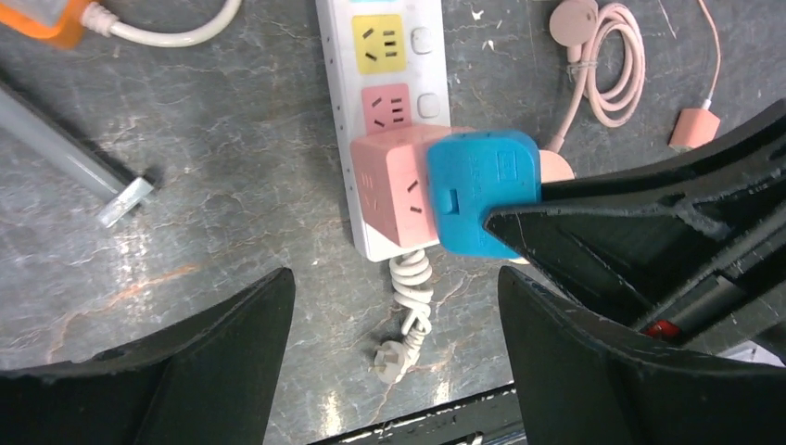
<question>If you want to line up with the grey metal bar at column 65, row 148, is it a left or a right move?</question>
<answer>I'm going with left.</answer>
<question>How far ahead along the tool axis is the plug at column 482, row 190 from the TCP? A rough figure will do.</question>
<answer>Around 0.06 meters forward.</answer>
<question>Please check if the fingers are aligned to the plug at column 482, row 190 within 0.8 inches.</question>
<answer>No</answer>
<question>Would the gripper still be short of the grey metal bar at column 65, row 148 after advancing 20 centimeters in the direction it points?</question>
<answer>No</answer>
